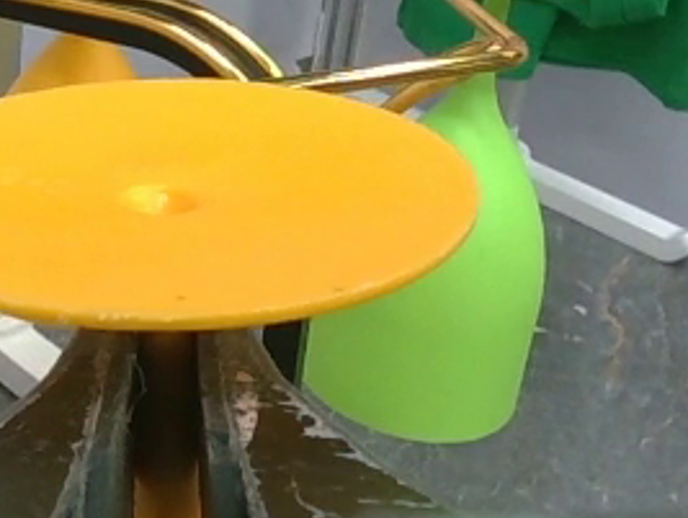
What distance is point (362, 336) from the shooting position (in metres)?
0.35

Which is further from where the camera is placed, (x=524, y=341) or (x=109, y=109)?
(x=524, y=341)

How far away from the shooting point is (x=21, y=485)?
80 millimetres

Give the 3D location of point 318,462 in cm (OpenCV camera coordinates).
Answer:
(-0.2, 1.7, 8.8)

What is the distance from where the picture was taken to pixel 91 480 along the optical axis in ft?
0.27

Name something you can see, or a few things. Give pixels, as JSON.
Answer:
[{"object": "wine glass rack", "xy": [163, 27]}]

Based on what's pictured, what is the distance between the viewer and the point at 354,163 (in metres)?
0.13

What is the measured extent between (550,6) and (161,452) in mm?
703

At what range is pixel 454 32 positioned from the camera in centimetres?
83.3

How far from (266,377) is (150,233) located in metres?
0.02

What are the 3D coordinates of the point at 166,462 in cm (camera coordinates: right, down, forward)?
(-2.1, 2.4, 11.8)

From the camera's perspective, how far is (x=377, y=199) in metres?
0.12

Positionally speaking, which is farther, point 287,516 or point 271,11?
point 271,11

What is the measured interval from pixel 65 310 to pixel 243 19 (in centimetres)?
87.5

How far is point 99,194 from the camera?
4.65 inches

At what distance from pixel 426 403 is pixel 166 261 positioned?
9.99 inches

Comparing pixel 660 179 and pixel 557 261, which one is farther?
pixel 660 179

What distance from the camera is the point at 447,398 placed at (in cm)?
35.2
